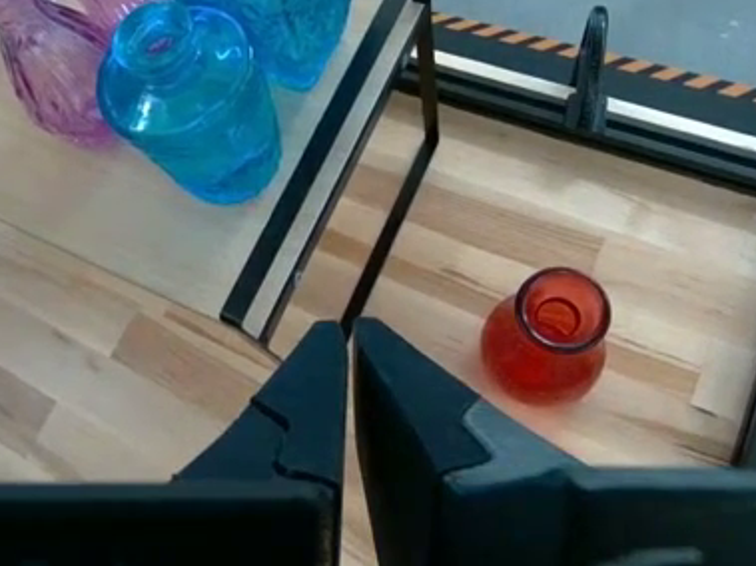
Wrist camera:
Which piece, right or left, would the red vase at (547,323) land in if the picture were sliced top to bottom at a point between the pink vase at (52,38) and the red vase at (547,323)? right
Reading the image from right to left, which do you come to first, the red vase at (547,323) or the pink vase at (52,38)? the red vase
